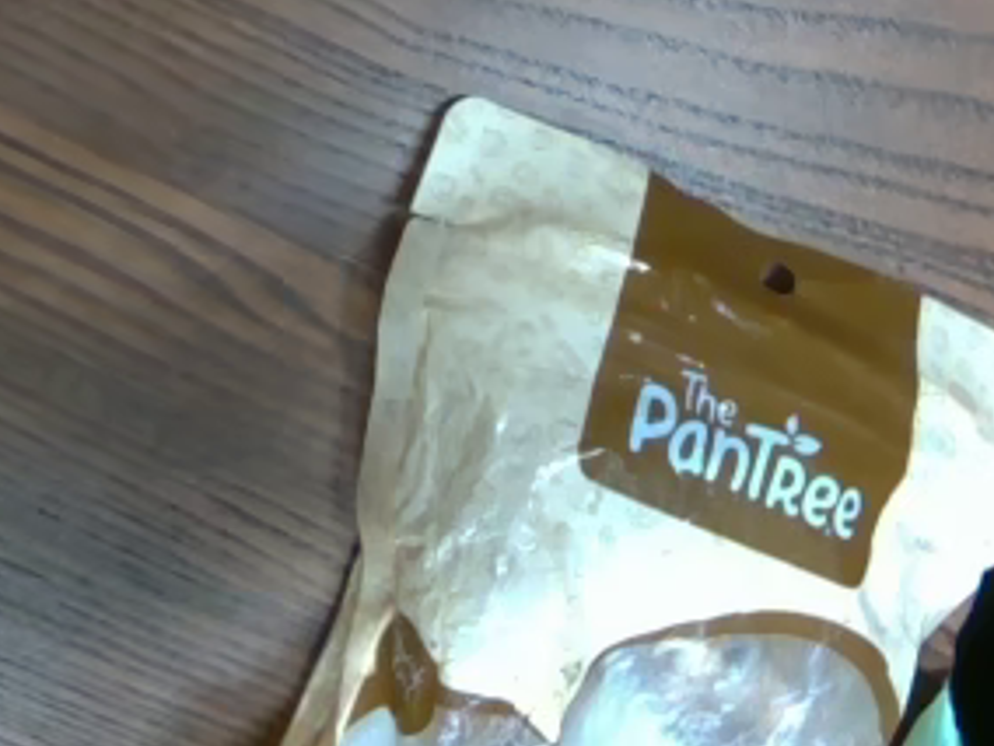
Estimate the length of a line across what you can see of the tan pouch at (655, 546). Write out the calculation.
Real size: about 12.4 cm
Edge pixels: (367, 471), (939, 620)
Size in pixels = sqrt((939 - 367)^2 + (620 - 471)^2) = 591 px
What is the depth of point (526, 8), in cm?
23.6
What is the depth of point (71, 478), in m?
0.235
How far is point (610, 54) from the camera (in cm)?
23.8
